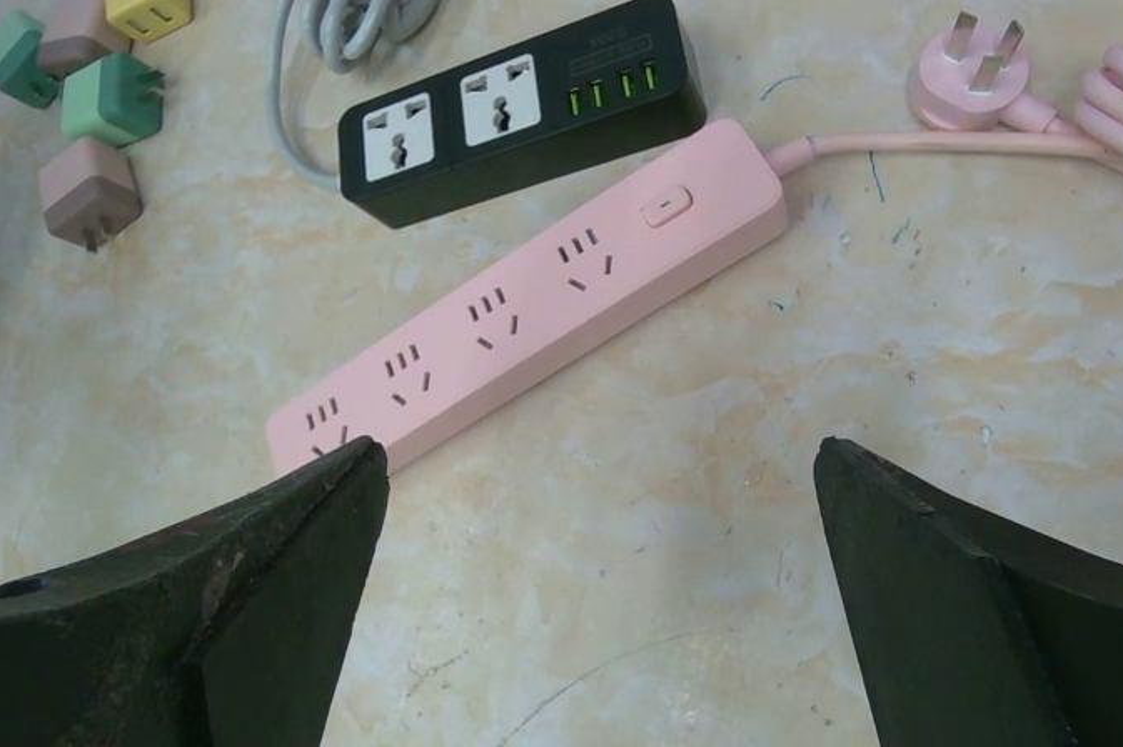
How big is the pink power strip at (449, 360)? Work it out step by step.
Physical span ≈ 22.6 cm
Edge pixels: (277, 466), (768, 165)
Span in the image = √((768 - 277)² + (466 - 165)²) = 576 px
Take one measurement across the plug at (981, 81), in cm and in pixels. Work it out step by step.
Physical span ≈ 3.5 cm
Edge pixels: (980, 131), (983, 26)
Span in the image = √((983 - 980)² + (131 - 26)²) = 105 px
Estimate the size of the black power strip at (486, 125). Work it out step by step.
Physical span ≈ 15.8 cm
Edge pixels: (341, 174), (691, 57)
Span in the image = √((691 - 341)² + (174 - 57)²) = 369 px
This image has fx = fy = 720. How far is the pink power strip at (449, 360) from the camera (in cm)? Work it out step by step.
Depth = focal length · physical span / span in the image = 720 · 22.6 / 576 = 28.3 cm
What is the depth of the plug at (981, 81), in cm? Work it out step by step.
Depth = focal length · physical span / span in the image = 720 · 3.5 / 105 = 24.0 cm
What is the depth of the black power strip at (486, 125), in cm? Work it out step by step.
Depth = focal length · physical span / span in the image = 720 · 15.8 / 369 = 30.8 cm
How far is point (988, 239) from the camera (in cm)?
25.3
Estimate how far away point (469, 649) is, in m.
0.281
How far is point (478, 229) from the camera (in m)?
0.323
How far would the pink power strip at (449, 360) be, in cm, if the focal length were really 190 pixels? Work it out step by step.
Depth = focal length · physical span / span in the image = 190 · 22.6 / 576 = 7.5 cm
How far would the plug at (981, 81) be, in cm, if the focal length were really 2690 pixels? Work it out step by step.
Depth = focal length · physical span / span in the image = 2690 · 3.5 / 105 = 89.7 cm
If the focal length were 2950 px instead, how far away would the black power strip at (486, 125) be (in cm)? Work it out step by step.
Depth = focal length · physical span / span in the image = 2950 · 15.8 / 369 = 126.3 cm
